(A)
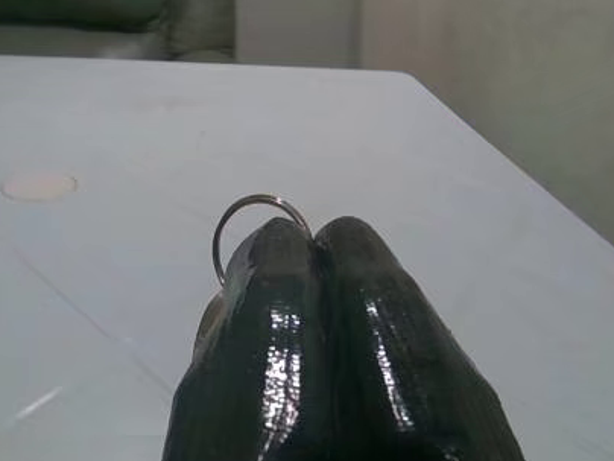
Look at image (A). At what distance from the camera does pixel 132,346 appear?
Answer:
Maybe 27.0 centimetres.
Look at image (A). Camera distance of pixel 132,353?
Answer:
26.6 centimetres.
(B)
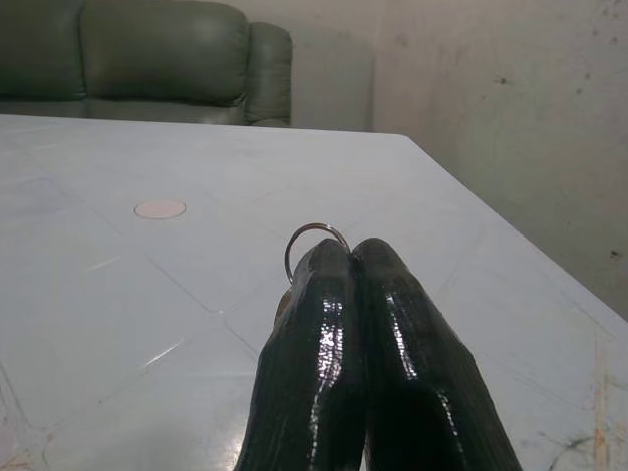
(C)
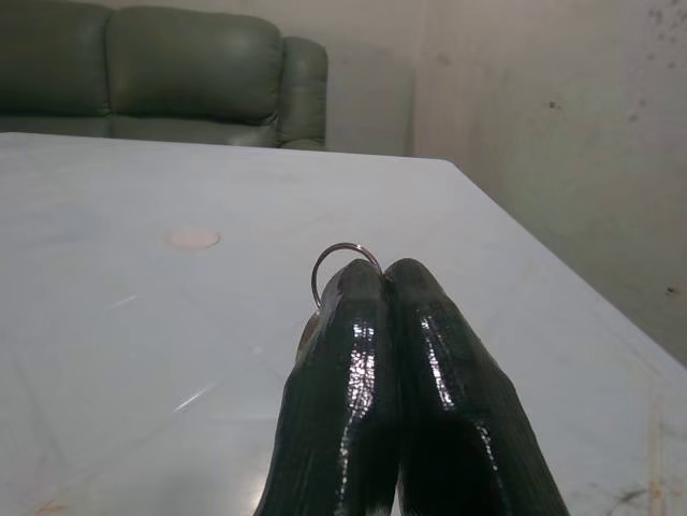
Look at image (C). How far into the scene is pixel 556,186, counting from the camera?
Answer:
Approximately 80.9 centimetres.
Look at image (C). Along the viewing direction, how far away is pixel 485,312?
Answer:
Depth: 35.0 centimetres.
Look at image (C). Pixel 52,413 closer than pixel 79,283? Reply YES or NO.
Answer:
YES
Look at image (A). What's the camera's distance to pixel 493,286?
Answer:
About 35.6 centimetres.
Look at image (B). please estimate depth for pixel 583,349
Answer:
Depth: 28.0 centimetres.
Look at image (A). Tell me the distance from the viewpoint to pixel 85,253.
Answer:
Its depth is about 33.2 centimetres.
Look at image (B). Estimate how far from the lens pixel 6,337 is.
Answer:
It's roughly 23.5 centimetres from the lens.
